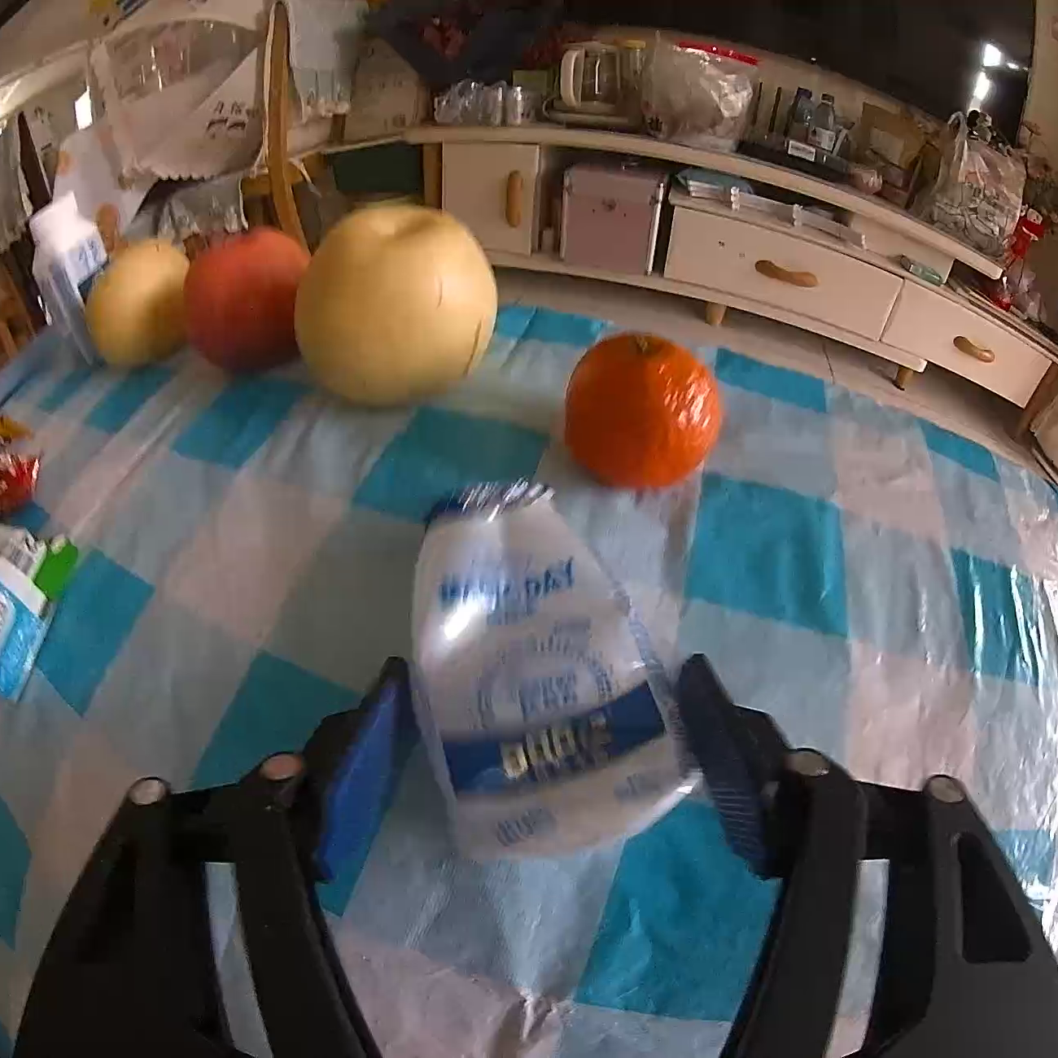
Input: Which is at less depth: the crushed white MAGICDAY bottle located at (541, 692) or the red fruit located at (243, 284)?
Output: the crushed white MAGICDAY bottle
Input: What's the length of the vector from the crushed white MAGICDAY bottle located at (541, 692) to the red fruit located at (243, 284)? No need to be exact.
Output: 21 cm
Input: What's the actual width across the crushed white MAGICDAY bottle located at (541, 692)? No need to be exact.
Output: 5 cm
